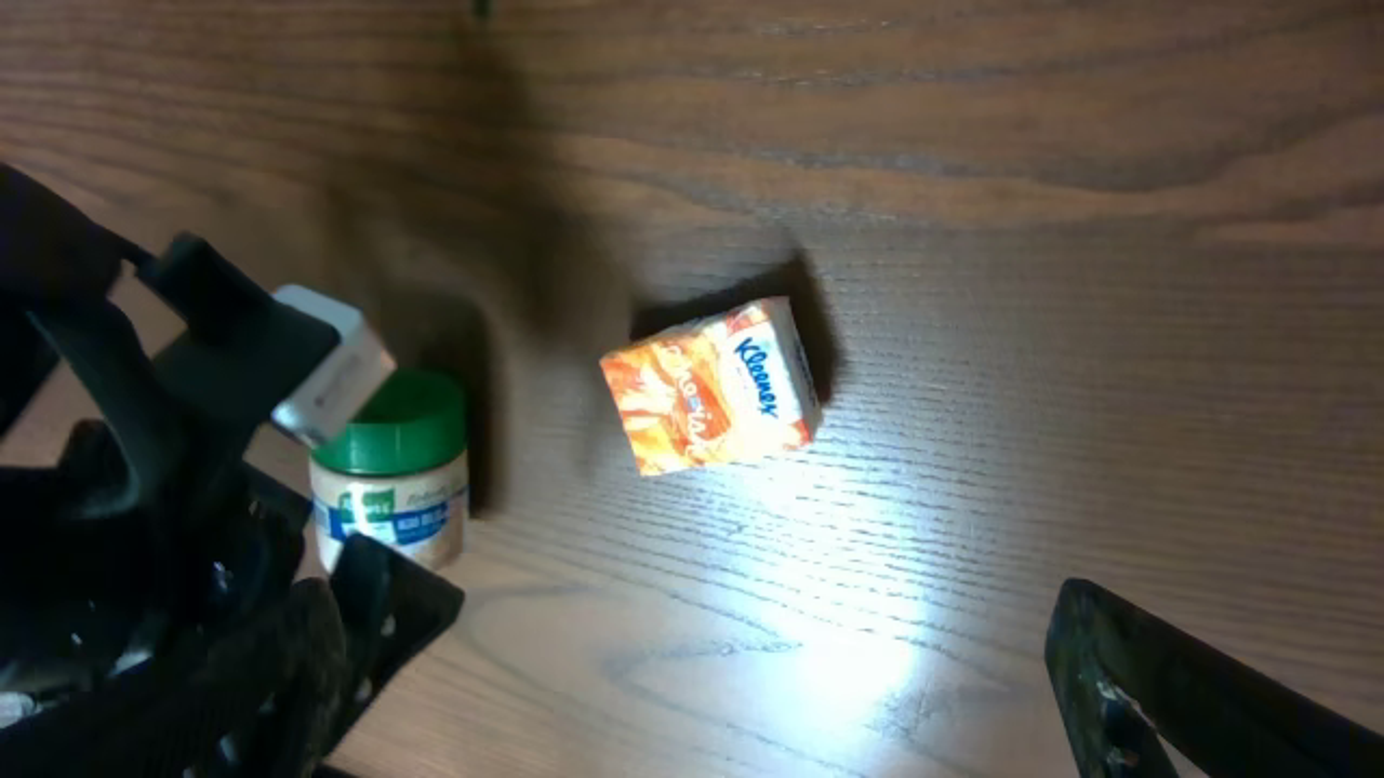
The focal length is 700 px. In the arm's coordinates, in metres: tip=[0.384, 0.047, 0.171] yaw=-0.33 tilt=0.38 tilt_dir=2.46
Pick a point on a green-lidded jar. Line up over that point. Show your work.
Green-lidded jar: at (386, 474)
Spot straight below the gripper: (860, 343)
Error right in the picture ≈ -0.176 m
Error up in the picture ≈ -0.057 m
Picture right, in the arm's axes = (cos(yaw), sin(yaw)) = (cos(-0.33), sin(-0.33)) = (0.946, -0.324)
Picture up, in the arm's axes = (-sin(yaw), cos(yaw)) = (0.324, 0.946)
Move = error right × picture right + error up × picture up = -0.176 × (0.946, -0.324) + (-0.057) × (0.324, 0.946) = (-0.185, 0.003) m
Goal = tip + move = (0.384, 0.047) + (-0.185, 0.003) = (0.199, 0.050) m
Distance to move = √((-0.185)² + 0.003²) = 0.185 m
Lined up already (within 0.02 m)? 0.185 ≥ 0.02, so no
